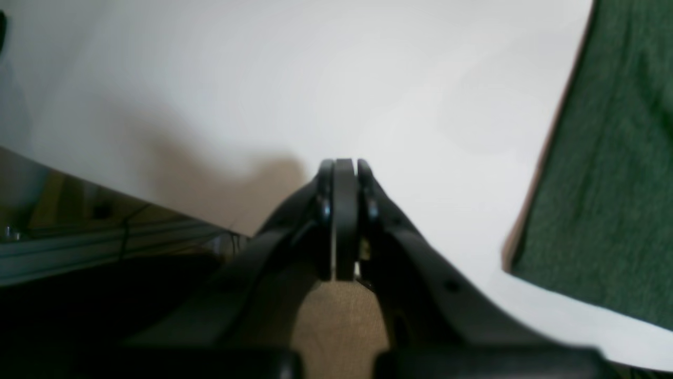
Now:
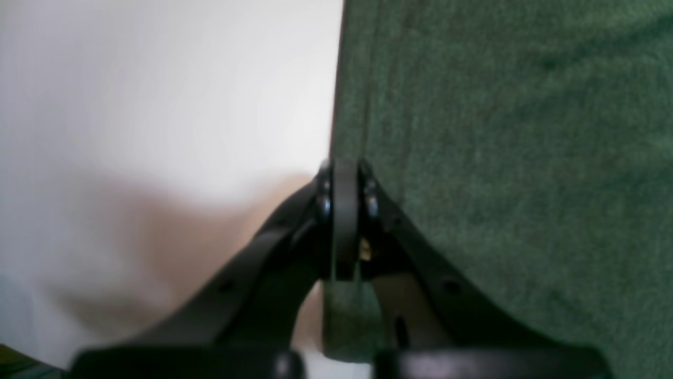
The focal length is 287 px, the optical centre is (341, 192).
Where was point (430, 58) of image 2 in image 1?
out of view
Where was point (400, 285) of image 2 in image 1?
on the gripper
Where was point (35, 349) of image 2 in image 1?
[176, 198]
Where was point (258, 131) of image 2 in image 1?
[482, 30]
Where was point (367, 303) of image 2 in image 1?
[565, 235]
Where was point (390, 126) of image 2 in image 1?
[654, 55]
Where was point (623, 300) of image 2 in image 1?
out of view
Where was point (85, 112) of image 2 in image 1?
out of view
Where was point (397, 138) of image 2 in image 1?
[659, 71]
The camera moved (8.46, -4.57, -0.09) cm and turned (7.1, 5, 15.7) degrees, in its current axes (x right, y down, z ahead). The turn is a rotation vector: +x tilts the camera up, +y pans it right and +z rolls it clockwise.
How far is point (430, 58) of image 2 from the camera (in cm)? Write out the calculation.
Same point in image 1: out of view, so can't triangulate
Depth by eye ≈ 14.3 cm
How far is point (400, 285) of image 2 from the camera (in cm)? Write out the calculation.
Same point in image 1: it moves with the camera, so can't triangulate
Depth by eye ≈ 7.6 cm
